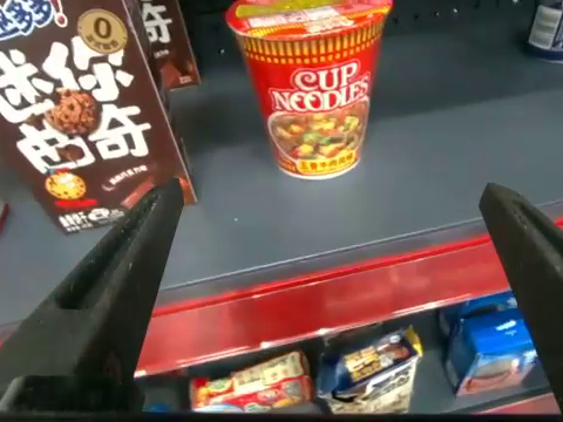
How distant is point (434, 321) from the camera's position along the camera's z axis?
0.541 metres

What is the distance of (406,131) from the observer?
0.878ft

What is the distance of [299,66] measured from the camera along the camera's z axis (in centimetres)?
18.0

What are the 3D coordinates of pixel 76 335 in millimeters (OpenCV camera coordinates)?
(-38, 23, 72)

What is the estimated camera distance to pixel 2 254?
22.2 cm

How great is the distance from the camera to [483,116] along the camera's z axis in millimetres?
272

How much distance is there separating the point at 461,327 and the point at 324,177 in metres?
0.317

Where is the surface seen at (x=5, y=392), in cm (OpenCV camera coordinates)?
(-4.5, 2.9, 6.3)

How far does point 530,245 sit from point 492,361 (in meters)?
0.405

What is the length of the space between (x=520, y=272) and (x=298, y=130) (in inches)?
5.43

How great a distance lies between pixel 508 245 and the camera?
104mm

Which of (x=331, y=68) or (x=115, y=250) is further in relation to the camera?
(x=331, y=68)

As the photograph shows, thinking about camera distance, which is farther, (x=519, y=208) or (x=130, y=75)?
(x=130, y=75)

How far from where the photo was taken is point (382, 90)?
0.312 meters

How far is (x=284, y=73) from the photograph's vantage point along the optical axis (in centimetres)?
18.5

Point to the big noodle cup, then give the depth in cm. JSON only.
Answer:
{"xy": [313, 87], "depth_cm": 18.9}

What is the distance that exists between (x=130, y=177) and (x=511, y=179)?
223mm

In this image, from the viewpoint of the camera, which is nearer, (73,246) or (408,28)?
(73,246)
